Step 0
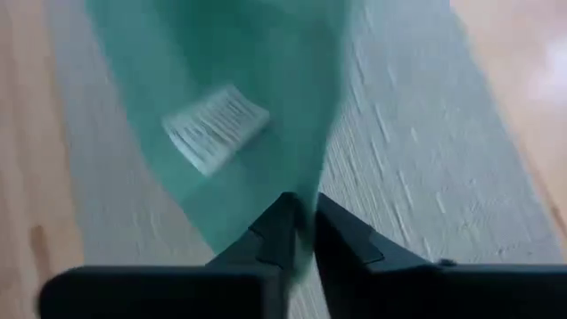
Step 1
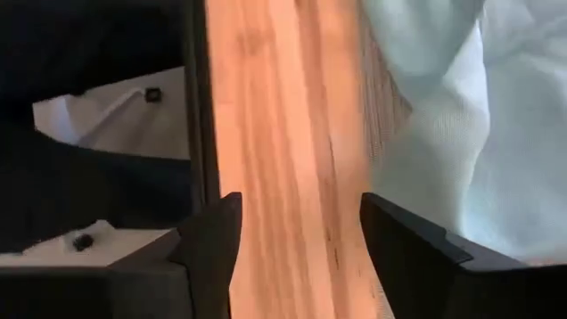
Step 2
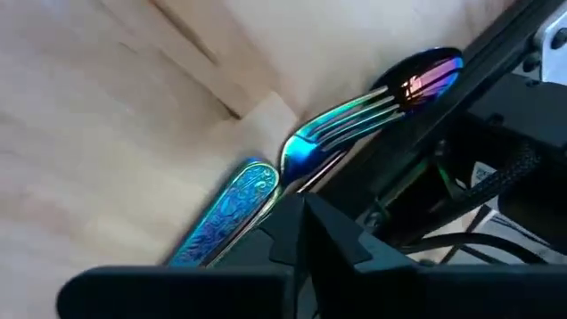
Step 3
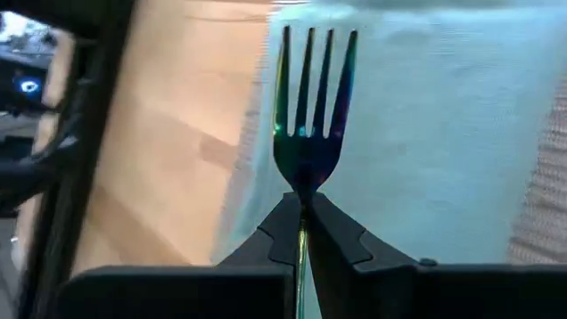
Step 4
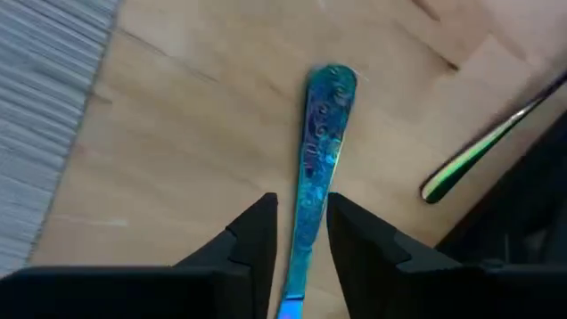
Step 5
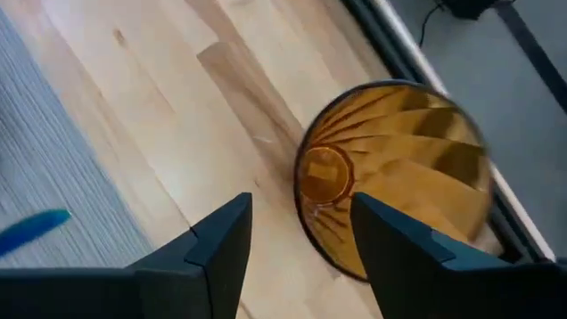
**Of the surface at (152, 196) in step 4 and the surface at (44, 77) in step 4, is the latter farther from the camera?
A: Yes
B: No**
B

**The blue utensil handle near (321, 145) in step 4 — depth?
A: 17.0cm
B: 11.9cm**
B

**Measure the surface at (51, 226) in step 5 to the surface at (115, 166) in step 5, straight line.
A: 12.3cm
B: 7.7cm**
B

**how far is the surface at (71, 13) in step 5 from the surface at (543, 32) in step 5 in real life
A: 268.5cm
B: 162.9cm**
B

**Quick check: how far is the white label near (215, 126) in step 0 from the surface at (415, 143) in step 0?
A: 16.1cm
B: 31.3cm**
A

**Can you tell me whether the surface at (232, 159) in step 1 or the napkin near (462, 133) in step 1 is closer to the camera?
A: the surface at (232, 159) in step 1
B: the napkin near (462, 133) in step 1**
B

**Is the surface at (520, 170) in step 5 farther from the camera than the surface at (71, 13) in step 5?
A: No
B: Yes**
B

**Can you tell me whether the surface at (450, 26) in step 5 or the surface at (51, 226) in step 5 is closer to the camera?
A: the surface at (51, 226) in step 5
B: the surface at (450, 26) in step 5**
A

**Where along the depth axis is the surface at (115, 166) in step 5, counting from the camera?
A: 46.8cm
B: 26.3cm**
B

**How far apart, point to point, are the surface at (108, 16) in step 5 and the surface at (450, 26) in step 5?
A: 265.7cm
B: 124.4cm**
B

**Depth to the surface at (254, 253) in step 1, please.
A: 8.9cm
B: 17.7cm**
B

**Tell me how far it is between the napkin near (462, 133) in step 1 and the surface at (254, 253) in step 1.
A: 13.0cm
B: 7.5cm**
A

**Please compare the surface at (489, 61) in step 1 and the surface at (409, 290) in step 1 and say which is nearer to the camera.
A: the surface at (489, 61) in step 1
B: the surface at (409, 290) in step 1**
B

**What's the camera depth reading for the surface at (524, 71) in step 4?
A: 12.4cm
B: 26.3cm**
A

